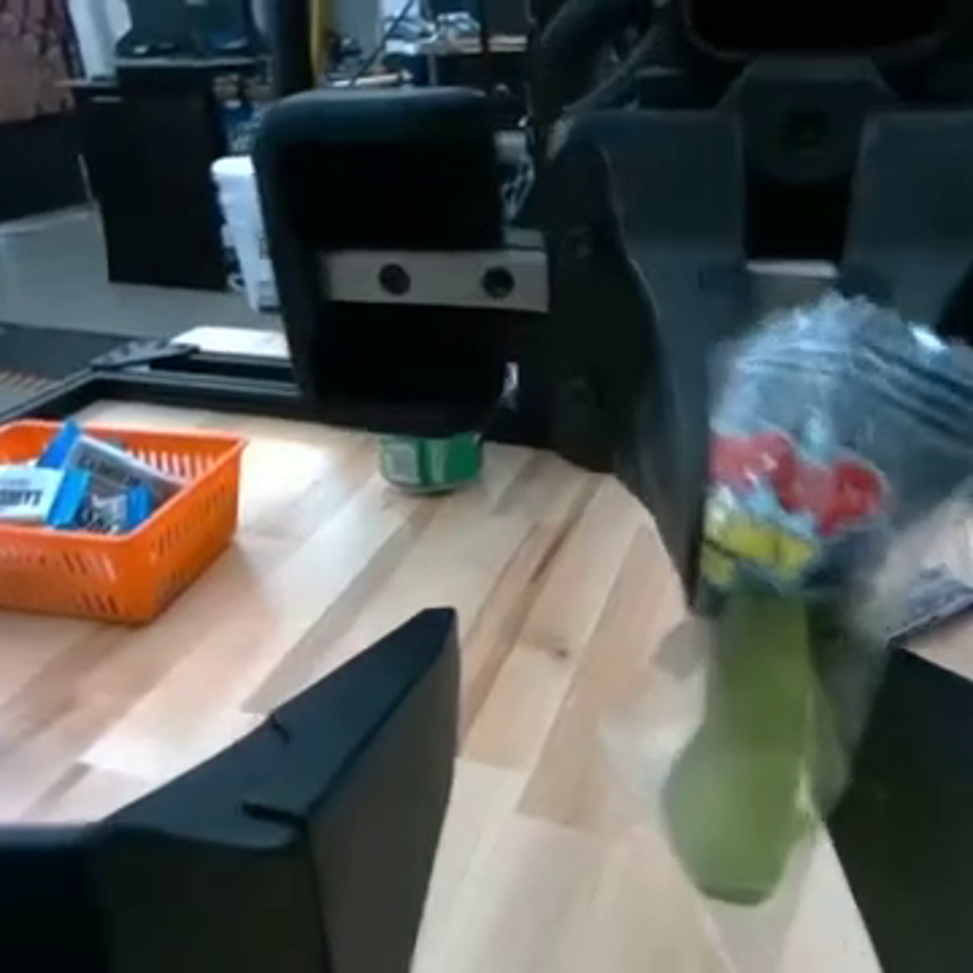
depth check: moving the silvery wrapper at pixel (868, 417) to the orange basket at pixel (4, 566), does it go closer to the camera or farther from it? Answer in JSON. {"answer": "farther"}
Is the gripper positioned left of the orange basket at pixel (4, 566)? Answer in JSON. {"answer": false}
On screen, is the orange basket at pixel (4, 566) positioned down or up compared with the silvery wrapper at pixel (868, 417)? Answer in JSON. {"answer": "down"}
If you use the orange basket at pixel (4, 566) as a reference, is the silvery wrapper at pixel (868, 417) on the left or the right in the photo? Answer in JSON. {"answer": "right"}
